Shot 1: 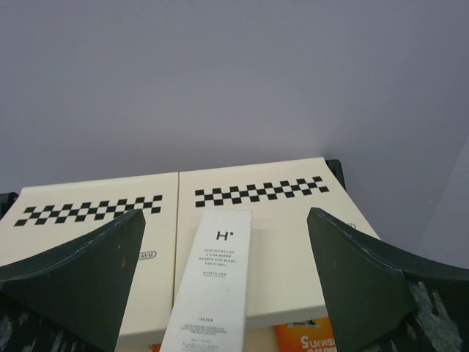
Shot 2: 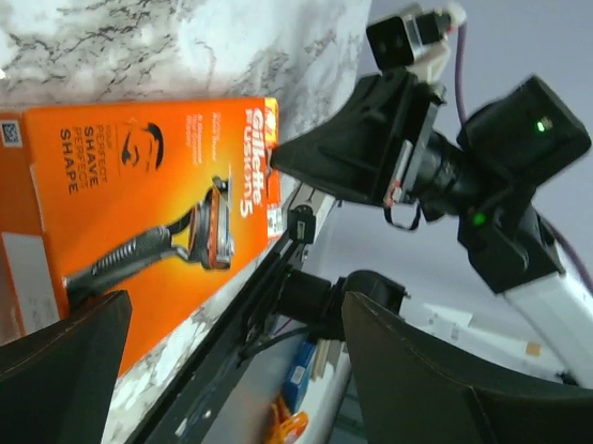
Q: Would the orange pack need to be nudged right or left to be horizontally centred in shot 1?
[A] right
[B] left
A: [B]
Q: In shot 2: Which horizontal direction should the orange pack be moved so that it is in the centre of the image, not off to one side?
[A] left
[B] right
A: [B]
